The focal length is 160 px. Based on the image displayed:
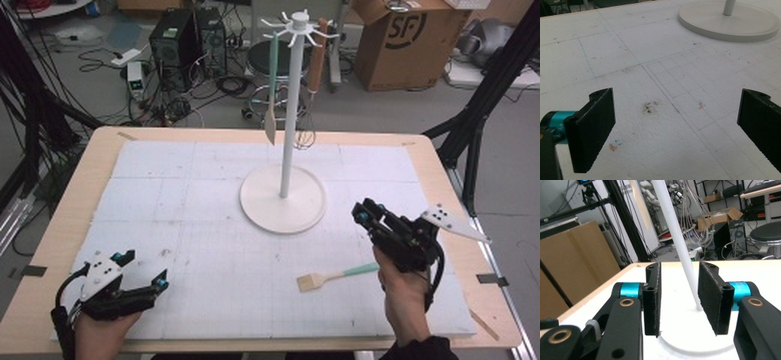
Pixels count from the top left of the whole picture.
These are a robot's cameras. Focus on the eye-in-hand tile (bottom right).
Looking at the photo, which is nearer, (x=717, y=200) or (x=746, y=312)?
(x=746, y=312)

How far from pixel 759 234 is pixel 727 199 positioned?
208.7 centimetres

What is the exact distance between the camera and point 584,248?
1.93 meters

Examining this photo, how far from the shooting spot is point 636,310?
0.206 feet

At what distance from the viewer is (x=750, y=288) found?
0.08m

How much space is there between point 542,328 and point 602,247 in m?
1.80

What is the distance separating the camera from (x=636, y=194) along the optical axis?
8.157 ft

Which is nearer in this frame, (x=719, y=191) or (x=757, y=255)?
(x=757, y=255)

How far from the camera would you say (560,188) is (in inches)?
99.70

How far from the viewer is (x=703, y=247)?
1815 mm

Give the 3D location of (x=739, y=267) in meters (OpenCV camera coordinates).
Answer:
(0.216, -0.007, 0.443)

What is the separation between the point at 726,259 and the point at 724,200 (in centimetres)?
161.7

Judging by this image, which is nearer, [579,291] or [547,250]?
[547,250]

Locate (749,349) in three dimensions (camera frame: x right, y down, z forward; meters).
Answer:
(0.037, 0.033, 0.066)

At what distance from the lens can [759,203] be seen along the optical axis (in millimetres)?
2537

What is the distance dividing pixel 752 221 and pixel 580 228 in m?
2.50

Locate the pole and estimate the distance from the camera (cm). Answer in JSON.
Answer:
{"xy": [673, 228], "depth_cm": 27.7}

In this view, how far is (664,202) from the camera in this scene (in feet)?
0.84
